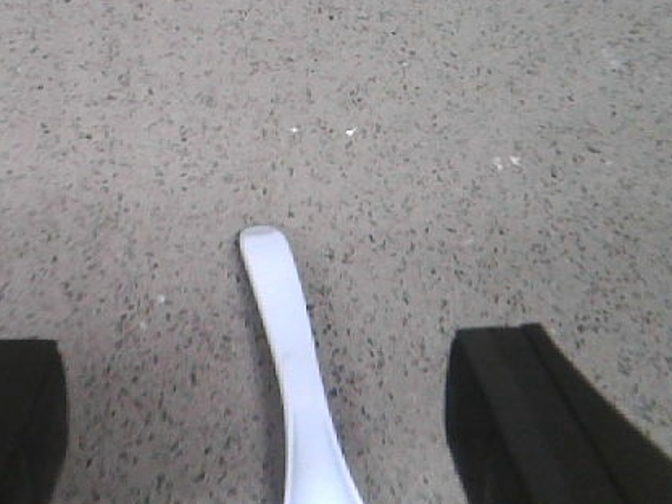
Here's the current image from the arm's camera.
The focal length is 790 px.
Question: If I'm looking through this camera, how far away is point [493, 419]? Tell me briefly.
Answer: 9.5 centimeters from the camera.

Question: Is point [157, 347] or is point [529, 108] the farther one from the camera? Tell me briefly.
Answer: Point [529, 108] sits farther back.

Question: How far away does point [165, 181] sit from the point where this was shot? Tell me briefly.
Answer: The camera is 29.3 centimeters from point [165, 181].

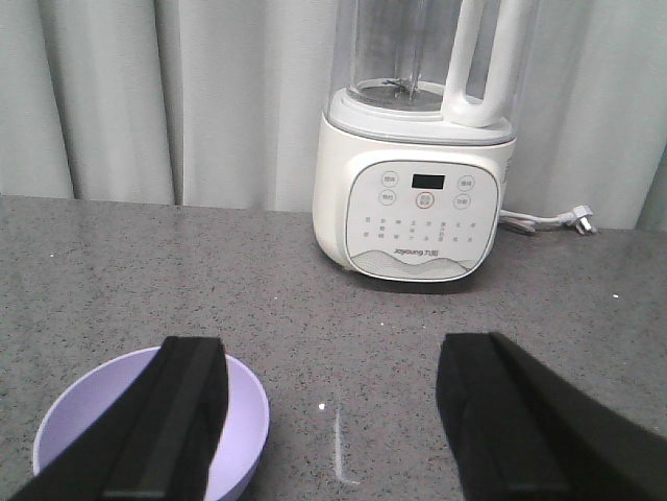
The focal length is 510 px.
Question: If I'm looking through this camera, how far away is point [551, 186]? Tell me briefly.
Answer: 70.5 centimeters from the camera.

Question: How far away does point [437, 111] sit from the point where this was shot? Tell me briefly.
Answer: The camera is 52.2 centimeters from point [437, 111].

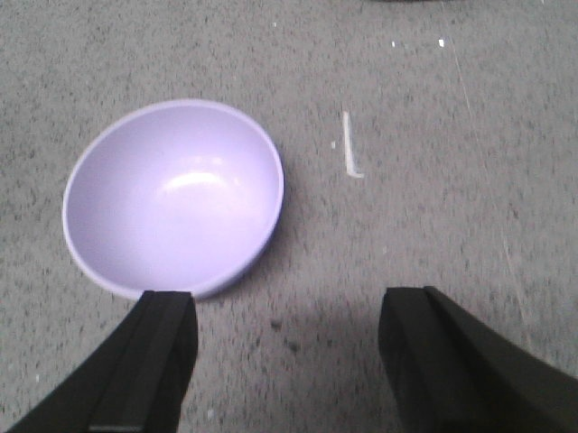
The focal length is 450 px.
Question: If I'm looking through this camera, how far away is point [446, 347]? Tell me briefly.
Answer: 9.1 centimeters from the camera.

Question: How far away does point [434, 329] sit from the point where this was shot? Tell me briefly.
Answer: The camera is 9.6 centimeters from point [434, 329].

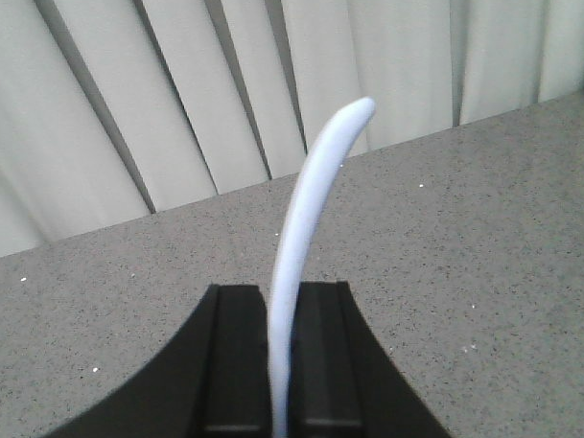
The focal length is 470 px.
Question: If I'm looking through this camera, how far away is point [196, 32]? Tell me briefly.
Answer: 54.5 centimeters from the camera.

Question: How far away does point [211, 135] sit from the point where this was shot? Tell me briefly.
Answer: The camera is 63.1 centimeters from point [211, 135].

